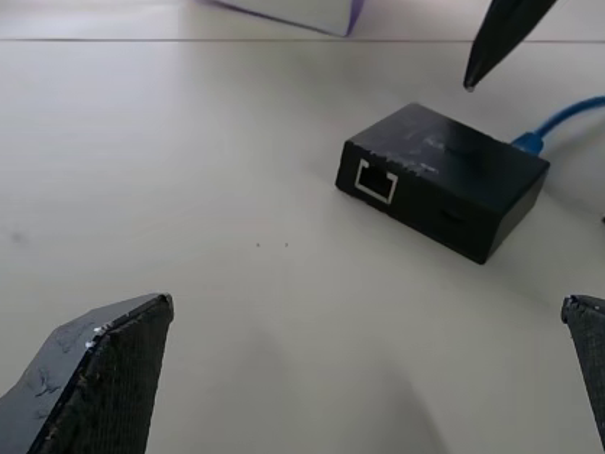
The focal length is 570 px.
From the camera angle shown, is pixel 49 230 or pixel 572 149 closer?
pixel 49 230

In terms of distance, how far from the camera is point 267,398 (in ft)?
0.412

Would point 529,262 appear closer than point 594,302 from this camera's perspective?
No

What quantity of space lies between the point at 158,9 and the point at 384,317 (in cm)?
20.0

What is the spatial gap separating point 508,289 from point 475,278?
0.034 ft

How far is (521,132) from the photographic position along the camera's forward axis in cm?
24.3

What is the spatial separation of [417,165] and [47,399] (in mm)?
140

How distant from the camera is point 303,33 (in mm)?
283

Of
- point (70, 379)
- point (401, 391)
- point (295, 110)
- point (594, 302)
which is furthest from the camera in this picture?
point (295, 110)

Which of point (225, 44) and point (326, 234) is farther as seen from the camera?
point (225, 44)

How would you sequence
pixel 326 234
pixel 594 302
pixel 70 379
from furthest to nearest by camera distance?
pixel 326 234 → pixel 594 302 → pixel 70 379

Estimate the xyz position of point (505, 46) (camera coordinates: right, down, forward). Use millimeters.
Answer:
(77, -68, 217)

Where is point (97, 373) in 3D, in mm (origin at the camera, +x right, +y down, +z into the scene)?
(-25, 18, 70)

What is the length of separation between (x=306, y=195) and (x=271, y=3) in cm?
12.3

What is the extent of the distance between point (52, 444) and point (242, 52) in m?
0.224

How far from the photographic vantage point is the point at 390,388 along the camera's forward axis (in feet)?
0.441

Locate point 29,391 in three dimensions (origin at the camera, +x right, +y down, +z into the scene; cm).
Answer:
(-3.2, 1.9, 6.5)

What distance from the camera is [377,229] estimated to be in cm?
18.3

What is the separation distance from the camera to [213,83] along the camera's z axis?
0.235m

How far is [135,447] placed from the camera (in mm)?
79

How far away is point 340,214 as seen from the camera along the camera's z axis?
18.6 cm

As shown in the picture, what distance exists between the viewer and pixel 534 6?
8.19 inches
